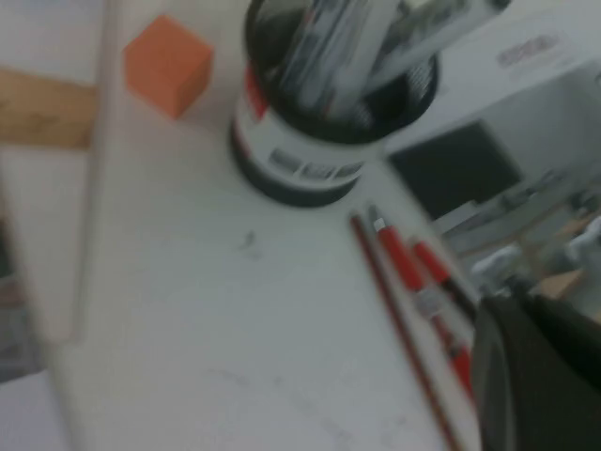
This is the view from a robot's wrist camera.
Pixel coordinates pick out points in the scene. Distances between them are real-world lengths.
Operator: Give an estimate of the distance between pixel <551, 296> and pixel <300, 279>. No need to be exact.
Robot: 16 centimeters
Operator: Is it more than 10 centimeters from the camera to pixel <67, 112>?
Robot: yes
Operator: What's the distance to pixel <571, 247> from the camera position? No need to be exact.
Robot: 37 centimeters
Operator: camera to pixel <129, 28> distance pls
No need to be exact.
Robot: 36 centimeters
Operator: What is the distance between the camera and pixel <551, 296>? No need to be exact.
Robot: 35 centimeters
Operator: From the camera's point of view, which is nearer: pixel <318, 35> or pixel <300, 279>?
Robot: pixel <318, 35>
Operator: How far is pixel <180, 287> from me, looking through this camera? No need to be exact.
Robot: 31 centimeters
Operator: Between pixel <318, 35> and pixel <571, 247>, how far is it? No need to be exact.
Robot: 22 centimeters
